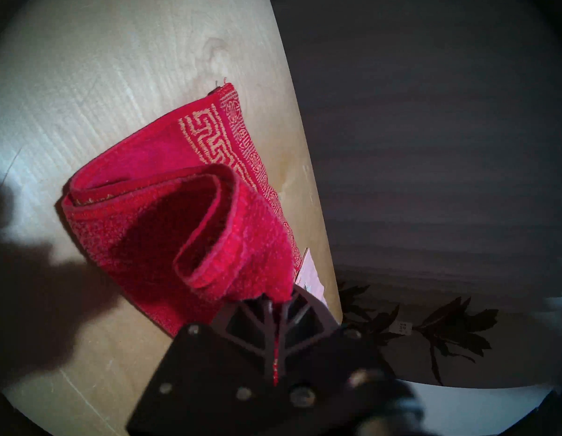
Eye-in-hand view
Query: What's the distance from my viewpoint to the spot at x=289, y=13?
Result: 717 mm
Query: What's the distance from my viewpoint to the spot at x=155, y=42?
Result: 159 mm
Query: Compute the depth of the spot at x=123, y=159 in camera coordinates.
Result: 143 mm
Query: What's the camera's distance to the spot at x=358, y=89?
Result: 822 mm
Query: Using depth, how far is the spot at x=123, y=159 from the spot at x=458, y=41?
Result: 978 mm
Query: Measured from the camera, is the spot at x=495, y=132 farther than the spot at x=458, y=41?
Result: yes
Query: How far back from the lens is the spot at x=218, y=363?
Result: 63 mm
